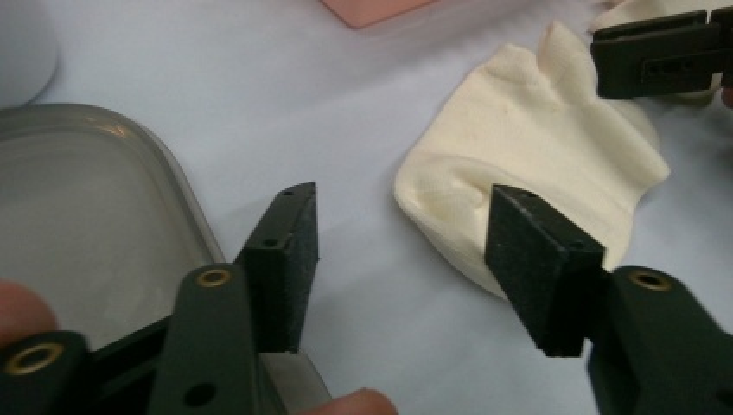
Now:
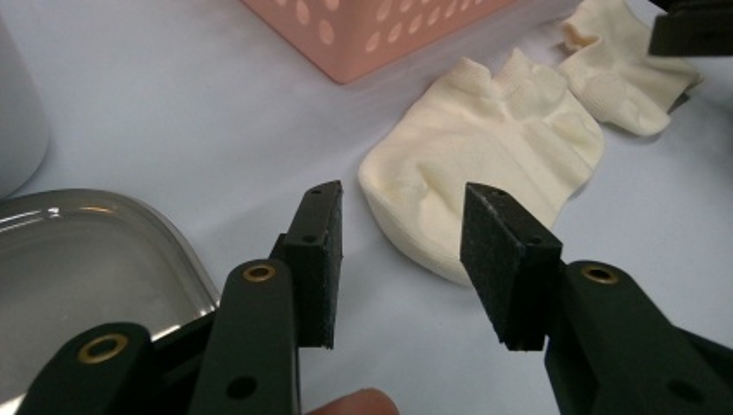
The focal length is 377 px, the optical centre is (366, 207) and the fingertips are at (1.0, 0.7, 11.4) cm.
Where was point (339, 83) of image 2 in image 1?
[354, 28]
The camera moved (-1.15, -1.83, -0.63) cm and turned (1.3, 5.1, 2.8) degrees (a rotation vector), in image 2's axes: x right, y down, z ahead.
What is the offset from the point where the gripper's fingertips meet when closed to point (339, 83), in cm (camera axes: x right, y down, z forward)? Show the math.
In image 1: (354, 28)
Lens distortion: small
Without the rotation = (354, 28) rotated by (-1.3, -5.1, -2.8) degrees = (312, 39)
Disparity in y = 39 - 83 = -44 px
Pixels from centre = 39 - 207 = -168 px
Depth = (focal length × move down - pixels from centre × move ahead) / disparity = (377 × (-1.83) - (-168) × (-0.63)) / (-44) = (-689.91 - 105.84) / (-44) = -795.75 / (-44) = 18.1 cm
Right of the camera = (x - centre x) × depth / focal length = (339 - 366) × 18.1 / 377 = -1.3 cm
Down from the camera = (y - centre y) × depth / focal length = (83 - 207) × 18.1 / 377 = -6.0 cm
Offset = (right, down, depth) - fingertips = (-1.3, -6.0, 18.1) - (1.0, 0.7, 11.4) = (-2.3, -6.7, 6.7) cm
Between the fingers? no
